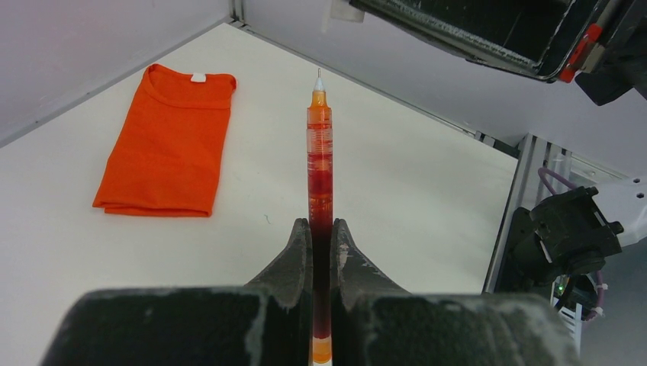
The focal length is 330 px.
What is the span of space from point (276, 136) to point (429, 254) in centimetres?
31.2

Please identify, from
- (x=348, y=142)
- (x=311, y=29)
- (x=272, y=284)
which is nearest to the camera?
(x=272, y=284)

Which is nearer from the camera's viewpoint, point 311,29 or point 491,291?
point 491,291

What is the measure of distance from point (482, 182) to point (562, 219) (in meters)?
0.198

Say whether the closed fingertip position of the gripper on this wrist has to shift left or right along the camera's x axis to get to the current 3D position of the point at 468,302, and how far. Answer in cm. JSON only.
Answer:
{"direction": "right", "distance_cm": 1.7}

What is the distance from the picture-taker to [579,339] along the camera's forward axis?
0.427 metres

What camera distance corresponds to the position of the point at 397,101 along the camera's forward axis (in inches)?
29.04

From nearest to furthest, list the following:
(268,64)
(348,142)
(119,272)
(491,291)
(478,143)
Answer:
(119,272), (491,291), (348,142), (478,143), (268,64)

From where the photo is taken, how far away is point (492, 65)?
12.7cm

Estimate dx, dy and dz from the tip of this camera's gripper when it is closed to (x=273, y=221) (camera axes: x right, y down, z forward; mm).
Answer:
(-77, 35, 322)

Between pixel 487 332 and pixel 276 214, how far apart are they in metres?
0.456

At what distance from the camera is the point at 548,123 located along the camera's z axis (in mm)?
633

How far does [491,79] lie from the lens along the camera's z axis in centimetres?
63.2

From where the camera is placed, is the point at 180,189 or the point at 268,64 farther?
the point at 268,64

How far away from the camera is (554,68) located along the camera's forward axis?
0.387ft

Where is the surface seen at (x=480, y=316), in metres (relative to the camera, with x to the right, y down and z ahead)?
(0.015, 0.013, 0.033)

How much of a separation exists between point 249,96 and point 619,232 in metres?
0.576

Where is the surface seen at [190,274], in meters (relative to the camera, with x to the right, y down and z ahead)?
(-0.173, 0.113, 0.411)

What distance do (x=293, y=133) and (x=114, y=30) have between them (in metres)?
0.364

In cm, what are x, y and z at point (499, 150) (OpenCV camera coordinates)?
(34.3, -6.7, 66.0)

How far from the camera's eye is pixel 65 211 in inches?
17.17

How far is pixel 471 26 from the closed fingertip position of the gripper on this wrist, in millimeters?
97

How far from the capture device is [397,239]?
0.482 meters

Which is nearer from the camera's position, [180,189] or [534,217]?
[534,217]

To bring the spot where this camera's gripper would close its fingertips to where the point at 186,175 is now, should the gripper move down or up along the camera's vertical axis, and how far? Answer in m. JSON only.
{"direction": "up", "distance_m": 0.031}

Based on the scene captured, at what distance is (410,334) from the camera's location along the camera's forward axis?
0.032m

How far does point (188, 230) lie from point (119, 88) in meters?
0.331
